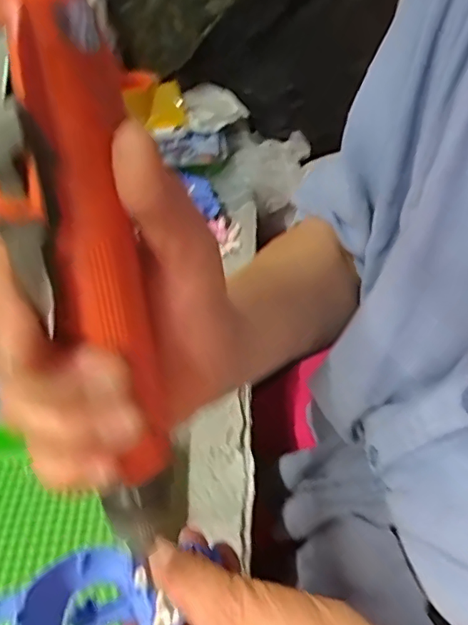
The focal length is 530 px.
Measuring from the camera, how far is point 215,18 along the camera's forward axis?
0.612 metres

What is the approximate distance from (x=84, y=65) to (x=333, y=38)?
0.636 metres

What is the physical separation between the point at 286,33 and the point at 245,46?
0.203ft

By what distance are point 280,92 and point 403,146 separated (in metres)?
0.459

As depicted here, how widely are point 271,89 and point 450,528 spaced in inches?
23.63

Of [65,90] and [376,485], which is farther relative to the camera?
[376,485]

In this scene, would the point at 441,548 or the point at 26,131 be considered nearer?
the point at 26,131

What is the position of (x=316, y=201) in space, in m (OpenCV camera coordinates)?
(0.057, -0.077, 0.364)

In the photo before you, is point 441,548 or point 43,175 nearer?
point 43,175

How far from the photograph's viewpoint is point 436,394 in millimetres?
252

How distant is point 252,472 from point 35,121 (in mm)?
291

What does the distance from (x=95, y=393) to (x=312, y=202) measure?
0.820 ft

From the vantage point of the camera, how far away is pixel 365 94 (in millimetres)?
316

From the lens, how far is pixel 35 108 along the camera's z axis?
14.5cm

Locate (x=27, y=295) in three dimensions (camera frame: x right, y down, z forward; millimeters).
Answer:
(-62, -5, 156)

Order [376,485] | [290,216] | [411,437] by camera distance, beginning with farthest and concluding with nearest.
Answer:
[290,216], [376,485], [411,437]

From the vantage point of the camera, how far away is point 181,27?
2.041 ft

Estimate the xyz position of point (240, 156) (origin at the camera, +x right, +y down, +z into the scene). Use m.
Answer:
(0.009, -0.204, 0.682)

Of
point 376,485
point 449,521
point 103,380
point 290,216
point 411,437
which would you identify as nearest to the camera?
point 103,380

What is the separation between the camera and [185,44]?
630mm

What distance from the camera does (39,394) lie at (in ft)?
0.518

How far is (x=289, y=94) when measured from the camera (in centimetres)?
70.6

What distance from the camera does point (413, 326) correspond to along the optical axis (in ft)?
0.838
